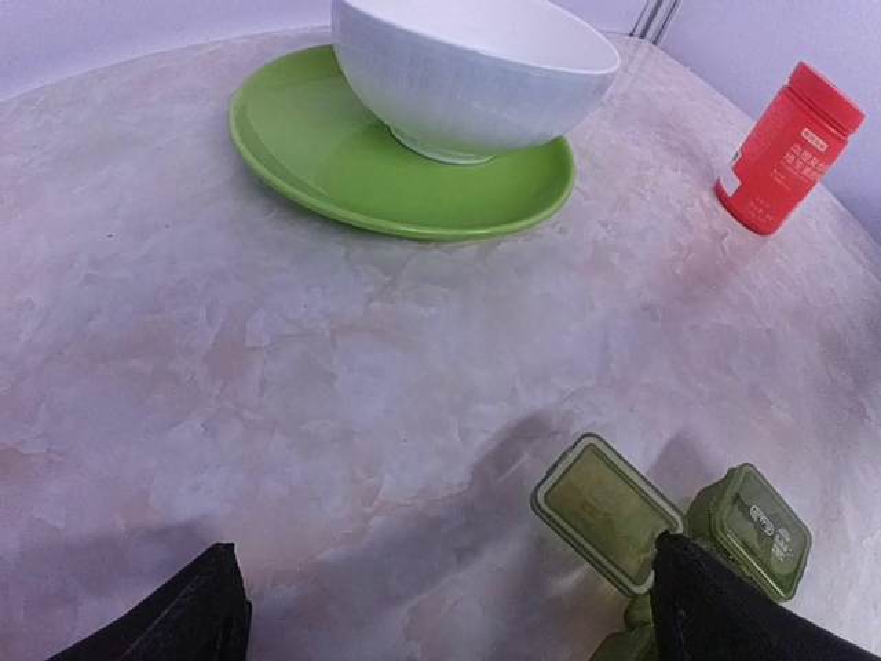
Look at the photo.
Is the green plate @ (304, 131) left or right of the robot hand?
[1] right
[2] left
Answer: [2] left
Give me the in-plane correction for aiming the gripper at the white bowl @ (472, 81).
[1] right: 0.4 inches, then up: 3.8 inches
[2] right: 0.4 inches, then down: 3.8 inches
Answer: [1] right: 0.4 inches, then up: 3.8 inches
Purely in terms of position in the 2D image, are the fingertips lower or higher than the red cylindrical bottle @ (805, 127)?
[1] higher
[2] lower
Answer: [2] lower
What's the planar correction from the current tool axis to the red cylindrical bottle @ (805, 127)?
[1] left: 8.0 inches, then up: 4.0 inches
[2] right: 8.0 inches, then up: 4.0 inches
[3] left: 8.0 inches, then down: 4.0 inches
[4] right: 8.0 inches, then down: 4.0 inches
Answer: [2] right: 8.0 inches, then up: 4.0 inches
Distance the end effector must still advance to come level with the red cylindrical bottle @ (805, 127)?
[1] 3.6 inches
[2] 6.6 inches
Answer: [2] 6.6 inches
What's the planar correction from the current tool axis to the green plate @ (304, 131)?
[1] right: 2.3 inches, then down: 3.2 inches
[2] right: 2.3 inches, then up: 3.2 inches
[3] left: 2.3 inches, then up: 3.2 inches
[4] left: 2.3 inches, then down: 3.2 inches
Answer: [3] left: 2.3 inches, then up: 3.2 inches
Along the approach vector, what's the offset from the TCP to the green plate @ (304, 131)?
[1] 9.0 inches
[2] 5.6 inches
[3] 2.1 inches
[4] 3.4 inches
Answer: [2] 5.6 inches
